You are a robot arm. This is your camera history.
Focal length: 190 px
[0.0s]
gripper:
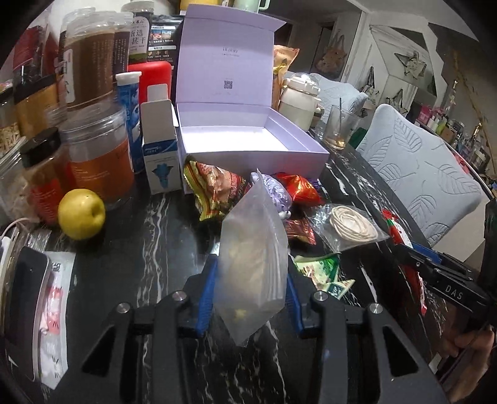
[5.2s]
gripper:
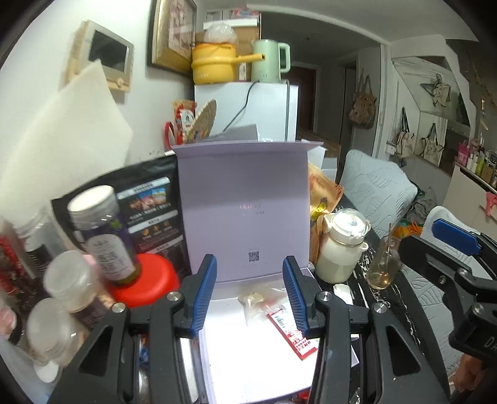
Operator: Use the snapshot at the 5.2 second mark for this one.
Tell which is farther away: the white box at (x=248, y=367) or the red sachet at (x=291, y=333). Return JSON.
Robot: {"estimate": "red sachet"}
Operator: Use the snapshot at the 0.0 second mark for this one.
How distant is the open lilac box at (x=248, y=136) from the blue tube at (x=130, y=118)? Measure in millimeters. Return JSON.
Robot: {"estimate_mm": 249}
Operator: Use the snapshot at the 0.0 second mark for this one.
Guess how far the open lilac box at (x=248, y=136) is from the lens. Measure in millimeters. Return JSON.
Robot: {"estimate_mm": 379}
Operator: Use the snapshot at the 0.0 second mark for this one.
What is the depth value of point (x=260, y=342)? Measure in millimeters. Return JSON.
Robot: {"estimate_mm": 130}
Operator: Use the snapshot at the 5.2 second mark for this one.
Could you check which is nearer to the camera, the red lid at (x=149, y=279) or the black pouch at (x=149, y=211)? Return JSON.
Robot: {"estimate": "red lid"}
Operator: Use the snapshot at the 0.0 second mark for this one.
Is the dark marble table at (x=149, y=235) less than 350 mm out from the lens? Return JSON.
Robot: {"estimate": true}
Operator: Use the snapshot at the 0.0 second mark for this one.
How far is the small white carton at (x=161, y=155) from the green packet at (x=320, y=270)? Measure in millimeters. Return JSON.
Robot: {"estimate_mm": 204}
